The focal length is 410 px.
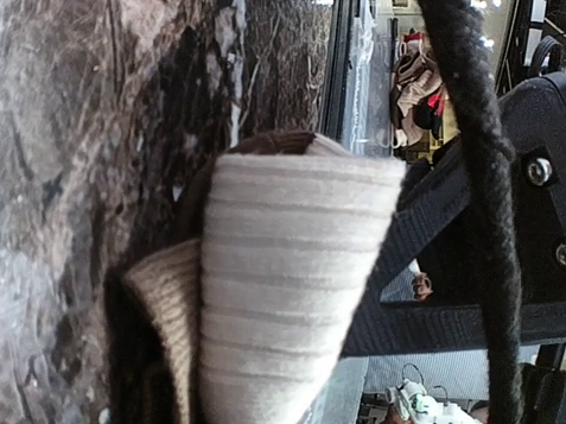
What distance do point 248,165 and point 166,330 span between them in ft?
0.105

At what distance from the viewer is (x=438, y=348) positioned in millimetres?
89

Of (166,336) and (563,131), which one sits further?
(563,131)

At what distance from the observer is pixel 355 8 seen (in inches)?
11.45

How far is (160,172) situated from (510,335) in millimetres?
74

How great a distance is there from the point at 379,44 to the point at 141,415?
17.65 inches

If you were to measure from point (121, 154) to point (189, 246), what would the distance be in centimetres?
2.1

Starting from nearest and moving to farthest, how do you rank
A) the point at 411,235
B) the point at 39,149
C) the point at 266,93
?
the point at 39,149 → the point at 411,235 → the point at 266,93

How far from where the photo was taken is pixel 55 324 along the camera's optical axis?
5.2cm

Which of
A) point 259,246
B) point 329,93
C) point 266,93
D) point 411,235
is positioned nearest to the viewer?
point 259,246

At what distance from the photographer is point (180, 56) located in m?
0.080

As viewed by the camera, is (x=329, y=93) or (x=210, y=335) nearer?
(x=210, y=335)

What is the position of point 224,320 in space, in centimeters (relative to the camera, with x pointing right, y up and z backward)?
(-1.0, -1.9, -7.1)

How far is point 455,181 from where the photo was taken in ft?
0.294

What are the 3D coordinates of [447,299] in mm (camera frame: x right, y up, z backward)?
(39, -20, -89)

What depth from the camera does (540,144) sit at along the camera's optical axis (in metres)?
0.089

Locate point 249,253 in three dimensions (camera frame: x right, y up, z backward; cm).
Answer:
(-0.6, -0.7, -7.0)

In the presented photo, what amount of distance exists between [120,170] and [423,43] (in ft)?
2.231

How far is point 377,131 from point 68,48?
1.338 feet

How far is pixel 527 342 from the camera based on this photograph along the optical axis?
0.086 metres

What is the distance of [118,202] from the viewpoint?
0.066 metres

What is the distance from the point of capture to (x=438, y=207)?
90 mm

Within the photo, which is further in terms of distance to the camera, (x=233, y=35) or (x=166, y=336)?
(x=233, y=35)
